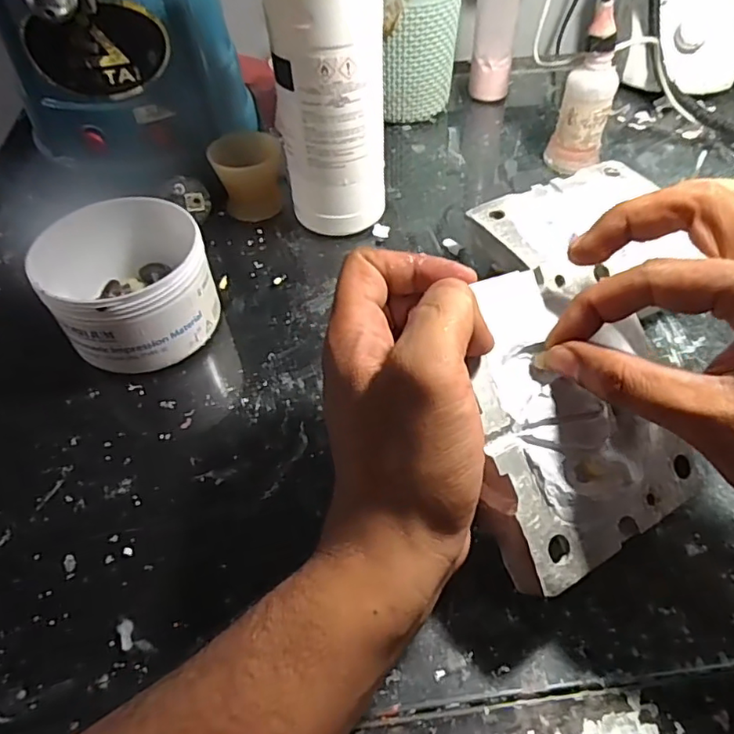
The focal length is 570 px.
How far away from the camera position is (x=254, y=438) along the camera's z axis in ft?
1.018

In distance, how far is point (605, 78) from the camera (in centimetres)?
42.3

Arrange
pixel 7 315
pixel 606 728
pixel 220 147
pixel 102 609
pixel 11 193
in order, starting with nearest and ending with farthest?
1. pixel 606 728
2. pixel 102 609
3. pixel 7 315
4. pixel 220 147
5. pixel 11 193

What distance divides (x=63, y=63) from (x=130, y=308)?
19.5cm

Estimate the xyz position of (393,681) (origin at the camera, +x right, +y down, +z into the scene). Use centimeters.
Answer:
(1.1, 13.2, 23.3)

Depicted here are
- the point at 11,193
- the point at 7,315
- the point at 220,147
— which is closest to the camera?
the point at 7,315

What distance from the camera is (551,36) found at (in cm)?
62.8

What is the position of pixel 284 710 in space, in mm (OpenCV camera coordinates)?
(-24, 101, 165)

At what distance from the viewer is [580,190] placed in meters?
0.382

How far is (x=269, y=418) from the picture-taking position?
31.9 cm

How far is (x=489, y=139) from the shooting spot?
0.574 metres

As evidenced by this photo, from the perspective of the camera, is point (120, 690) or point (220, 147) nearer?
point (120, 690)

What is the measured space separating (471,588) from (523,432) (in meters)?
0.078

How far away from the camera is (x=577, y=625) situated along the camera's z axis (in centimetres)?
24.3

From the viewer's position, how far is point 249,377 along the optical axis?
0.338 metres

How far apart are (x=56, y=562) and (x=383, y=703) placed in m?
0.167

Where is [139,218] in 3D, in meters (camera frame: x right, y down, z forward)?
(-0.137, -0.089, 0.353)

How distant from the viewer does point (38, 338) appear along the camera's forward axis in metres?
0.359

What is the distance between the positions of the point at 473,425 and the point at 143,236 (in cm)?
26.7

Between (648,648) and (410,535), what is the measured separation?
0.137 metres

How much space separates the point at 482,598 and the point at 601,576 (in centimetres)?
5.7

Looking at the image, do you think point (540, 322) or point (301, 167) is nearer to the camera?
point (540, 322)

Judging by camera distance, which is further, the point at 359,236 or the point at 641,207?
the point at 359,236
